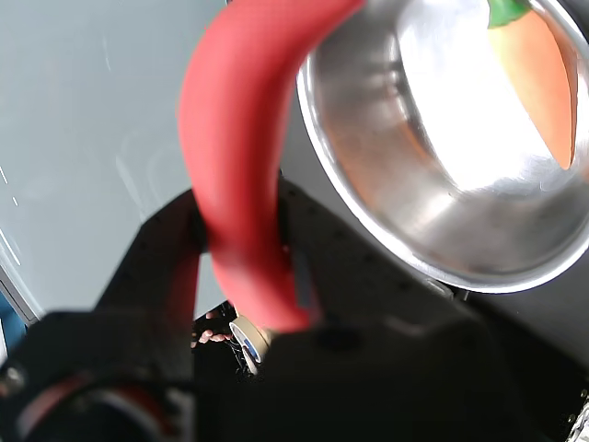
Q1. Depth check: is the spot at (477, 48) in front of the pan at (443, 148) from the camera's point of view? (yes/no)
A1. yes

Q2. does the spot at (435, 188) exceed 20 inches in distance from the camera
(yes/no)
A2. no

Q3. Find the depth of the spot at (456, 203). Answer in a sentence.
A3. Along the camera's viewing axis, the spot at (456, 203) is 28.9 centimeters out.

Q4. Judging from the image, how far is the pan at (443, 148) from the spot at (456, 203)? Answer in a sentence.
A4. The distance separating the pan at (443, 148) and the spot at (456, 203) is roughly 4.8 centimeters.

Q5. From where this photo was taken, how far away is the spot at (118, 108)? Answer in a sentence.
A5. The spot at (118, 108) lies at roughly 40.1 centimeters from the camera.

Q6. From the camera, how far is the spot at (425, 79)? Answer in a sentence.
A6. Looking through the camera, the spot at (425, 79) is about 28.3 centimeters away.

